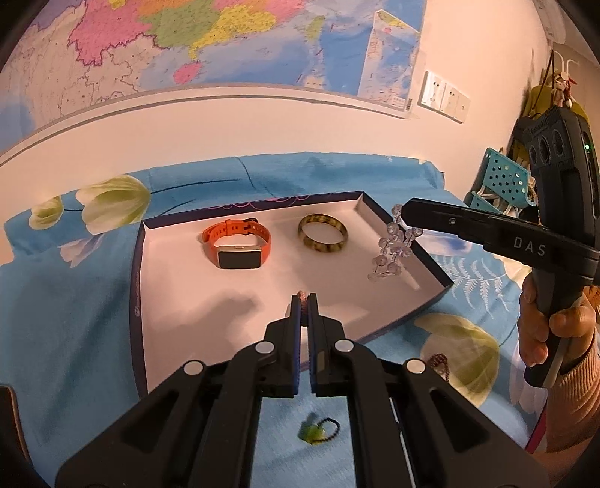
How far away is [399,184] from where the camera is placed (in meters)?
0.46

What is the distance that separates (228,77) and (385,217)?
0.29m

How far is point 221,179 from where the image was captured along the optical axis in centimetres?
31.0

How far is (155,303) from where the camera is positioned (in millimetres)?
173

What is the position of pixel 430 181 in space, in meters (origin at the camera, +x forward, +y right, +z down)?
(0.544, 0.352, -0.165)

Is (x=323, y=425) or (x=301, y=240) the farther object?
(x=301, y=240)

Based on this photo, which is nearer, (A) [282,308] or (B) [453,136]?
(A) [282,308]

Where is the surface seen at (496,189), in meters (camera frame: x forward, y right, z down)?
(0.693, 0.821, -0.221)

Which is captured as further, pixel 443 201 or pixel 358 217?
pixel 443 201

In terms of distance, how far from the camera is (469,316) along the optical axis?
21.4 cm

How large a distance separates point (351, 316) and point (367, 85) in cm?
37.6

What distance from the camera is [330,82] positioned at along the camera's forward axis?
0.30 meters

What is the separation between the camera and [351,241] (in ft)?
0.92

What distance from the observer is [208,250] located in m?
0.23

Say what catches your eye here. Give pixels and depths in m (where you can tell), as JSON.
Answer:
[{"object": "orange watch", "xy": [236, 243]}, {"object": "mottled bangle", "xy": [323, 233]}, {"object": "clear bead bracelet", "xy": [392, 249]}, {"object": "white-lined tray", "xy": [180, 300], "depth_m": 0.182}]

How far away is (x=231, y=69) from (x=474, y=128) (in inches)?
29.98

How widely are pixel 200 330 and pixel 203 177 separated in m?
0.22

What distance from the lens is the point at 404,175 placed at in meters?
0.48
